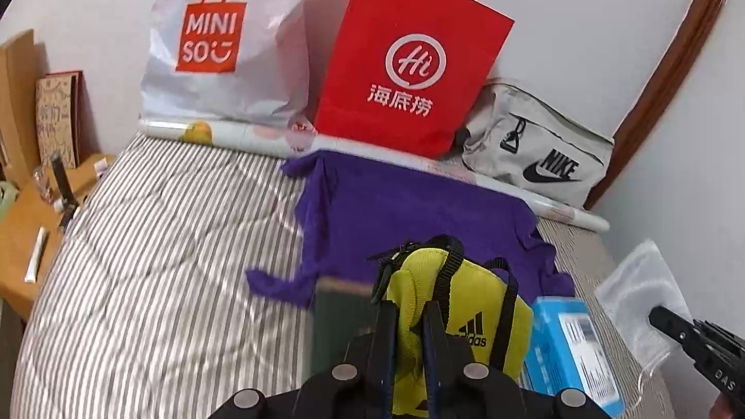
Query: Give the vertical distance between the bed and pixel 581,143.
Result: 5.8 inches.
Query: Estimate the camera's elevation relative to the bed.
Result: 10.4 inches.
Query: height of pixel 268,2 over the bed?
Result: 7.9 inches.
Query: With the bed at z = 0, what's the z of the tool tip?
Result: 6.1 inches.
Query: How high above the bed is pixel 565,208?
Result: 1.4 inches.
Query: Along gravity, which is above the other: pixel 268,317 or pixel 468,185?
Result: Pixel 468,185.
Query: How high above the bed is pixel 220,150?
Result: 0.0 inches.
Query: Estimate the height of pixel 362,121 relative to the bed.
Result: 1.7 inches.
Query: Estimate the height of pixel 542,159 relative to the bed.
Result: 3.7 inches.
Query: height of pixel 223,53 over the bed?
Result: 5.2 inches.
